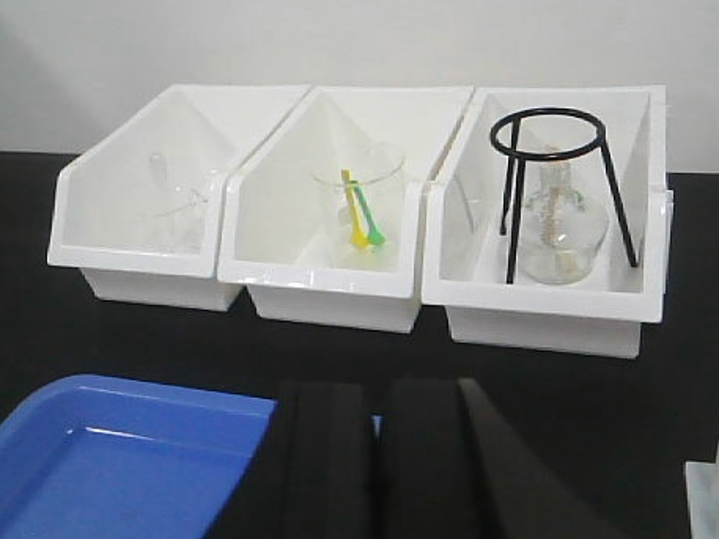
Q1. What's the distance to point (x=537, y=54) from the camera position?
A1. About 27.6 in.

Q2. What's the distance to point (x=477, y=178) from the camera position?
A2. About 24.3 in.

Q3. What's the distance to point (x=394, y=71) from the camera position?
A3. About 29.8 in.

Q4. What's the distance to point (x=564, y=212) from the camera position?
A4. About 22.9 in.

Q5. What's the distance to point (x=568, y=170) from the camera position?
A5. About 22.5 in.

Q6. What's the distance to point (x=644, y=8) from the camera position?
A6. About 25.6 in.

